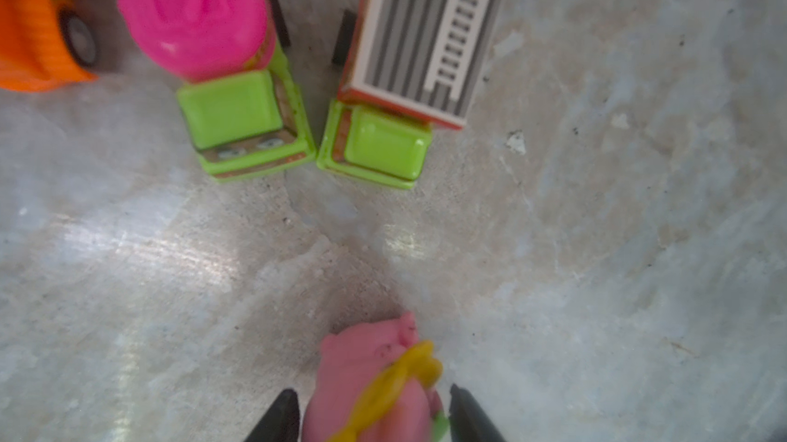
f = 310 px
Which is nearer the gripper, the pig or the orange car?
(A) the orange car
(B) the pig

(B) the pig

